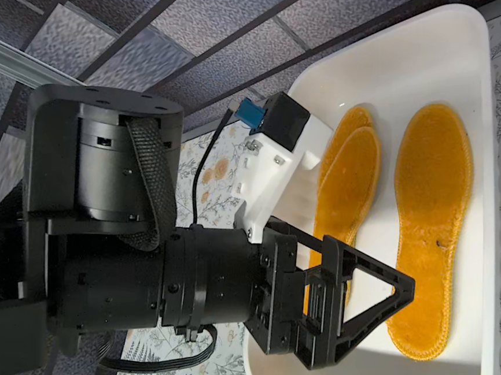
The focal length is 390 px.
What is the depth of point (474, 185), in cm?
35.9
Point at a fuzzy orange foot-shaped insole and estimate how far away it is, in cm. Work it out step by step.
Pixel: (434, 169)
Opposite edges: (406, 355), (444, 105)
Span in pixels = sqrt((444 - 406)^2 + (355 - 105)^2) = 253 px
Actual span: about 23.0 cm
Depth = focal length * actual span / span in pixels = 390 * 23.0 / 253 = 35.5 cm
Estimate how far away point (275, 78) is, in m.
0.649
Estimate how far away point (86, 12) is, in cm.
56.6
